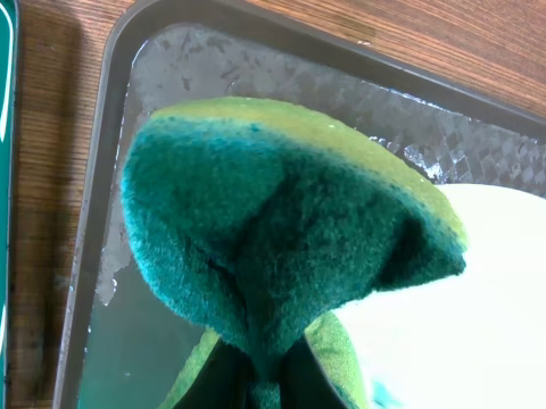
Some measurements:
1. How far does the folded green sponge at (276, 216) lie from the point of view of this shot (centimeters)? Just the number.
7.1
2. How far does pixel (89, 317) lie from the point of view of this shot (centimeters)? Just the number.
21.2
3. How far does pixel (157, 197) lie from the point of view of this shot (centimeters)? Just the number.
7.1
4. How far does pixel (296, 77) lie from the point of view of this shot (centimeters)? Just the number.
22.8
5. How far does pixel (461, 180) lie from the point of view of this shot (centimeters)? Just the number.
29.6
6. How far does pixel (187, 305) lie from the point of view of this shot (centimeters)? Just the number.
7.4
